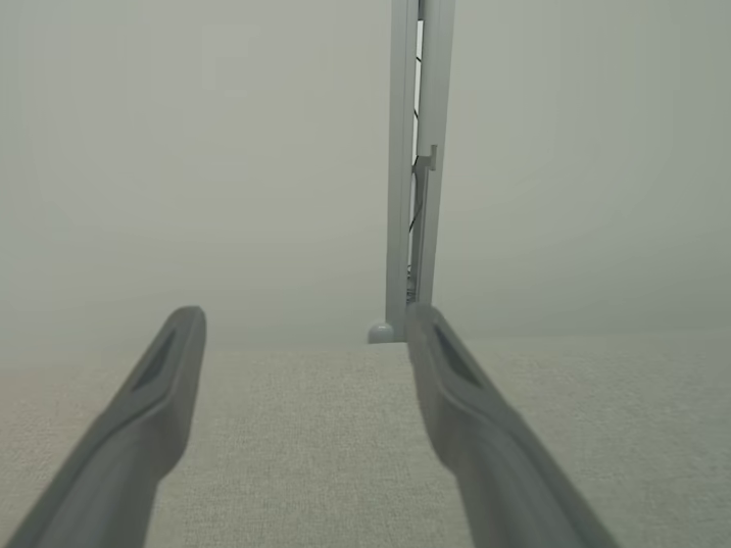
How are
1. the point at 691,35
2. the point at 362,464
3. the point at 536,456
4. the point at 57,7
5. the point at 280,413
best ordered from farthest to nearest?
the point at 691,35, the point at 57,7, the point at 280,413, the point at 362,464, the point at 536,456

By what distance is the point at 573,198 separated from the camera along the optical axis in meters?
0.73

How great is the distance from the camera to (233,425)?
0.35 meters

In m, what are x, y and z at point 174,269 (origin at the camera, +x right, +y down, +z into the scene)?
(-0.278, -0.007, 0.704)

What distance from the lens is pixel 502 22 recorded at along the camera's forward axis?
64.0 centimetres

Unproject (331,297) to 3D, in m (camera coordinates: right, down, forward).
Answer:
(-0.051, 0.034, 0.746)

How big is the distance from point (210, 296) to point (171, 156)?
0.21 meters

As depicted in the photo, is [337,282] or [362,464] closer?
[362,464]

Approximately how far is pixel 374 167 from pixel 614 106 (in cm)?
32.4

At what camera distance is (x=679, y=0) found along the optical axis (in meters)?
0.65

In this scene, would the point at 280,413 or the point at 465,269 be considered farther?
the point at 465,269

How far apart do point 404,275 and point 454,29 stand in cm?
33.1

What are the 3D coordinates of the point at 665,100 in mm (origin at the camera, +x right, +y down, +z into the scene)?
(392, -229, 693)

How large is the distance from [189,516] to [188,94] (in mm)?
523

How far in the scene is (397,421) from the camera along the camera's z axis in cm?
35.7

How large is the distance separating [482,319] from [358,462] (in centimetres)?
51.5

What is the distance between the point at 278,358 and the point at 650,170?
1.933ft

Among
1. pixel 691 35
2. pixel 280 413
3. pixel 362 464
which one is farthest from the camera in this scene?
pixel 691 35

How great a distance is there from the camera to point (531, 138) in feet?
2.28

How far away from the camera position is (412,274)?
29.98 inches

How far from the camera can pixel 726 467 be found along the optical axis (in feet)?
1.07

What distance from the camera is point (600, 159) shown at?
0.71 meters

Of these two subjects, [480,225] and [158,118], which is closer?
[158,118]
